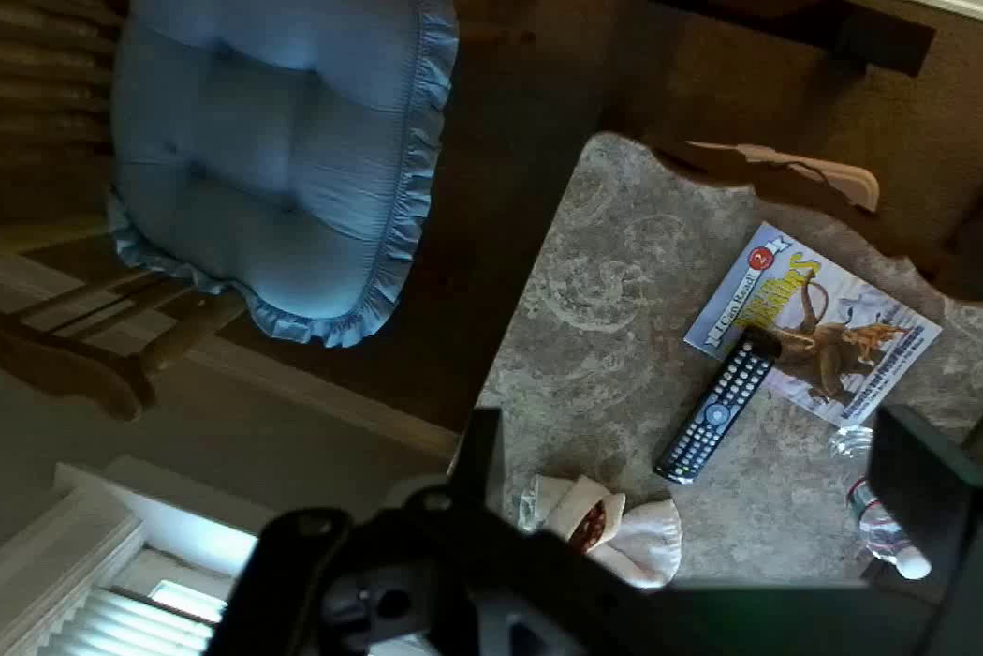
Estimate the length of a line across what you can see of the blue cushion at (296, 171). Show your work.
Actual span ≈ 43.1 cm
Edges: (114, 169), (433, 174)
Apparent span = sqrt((433 - 114)^2 + (174 - 169)^2) = 319 px
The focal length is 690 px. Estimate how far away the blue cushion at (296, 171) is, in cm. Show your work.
Depth = focal length * actual span / apparent span = 690 * 43.1 / 319 = 93.2 cm
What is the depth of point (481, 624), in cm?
9.5
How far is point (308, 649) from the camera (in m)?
0.085
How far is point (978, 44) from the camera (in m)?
1.142
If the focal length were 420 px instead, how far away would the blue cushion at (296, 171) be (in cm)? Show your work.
Depth = focal length * actual span / apparent span = 420 * 43.1 / 319 = 56.7 cm
